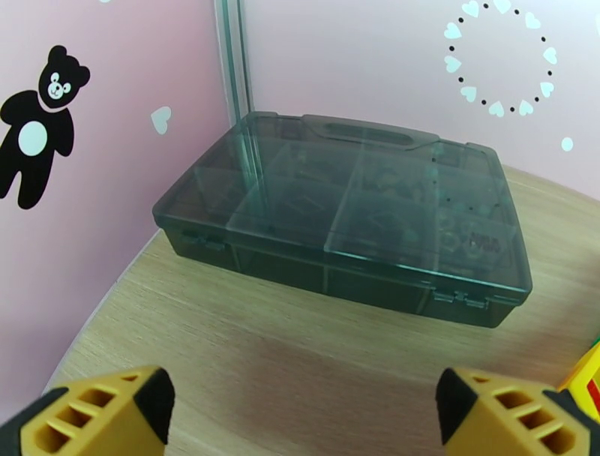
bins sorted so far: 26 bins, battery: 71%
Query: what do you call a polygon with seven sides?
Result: a heptagon
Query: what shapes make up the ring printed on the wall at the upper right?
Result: little hearts and dark dots
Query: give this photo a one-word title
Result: organizer
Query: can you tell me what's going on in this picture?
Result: a closed, see-through dark case sits on a wood-look surface in front of pale pinkish walls with a bear and heart designs, with two yellow and black gripper fingers at the bottom.
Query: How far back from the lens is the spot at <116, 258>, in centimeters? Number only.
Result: 30.8
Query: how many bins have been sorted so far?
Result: 26 bins have been sorted so far.
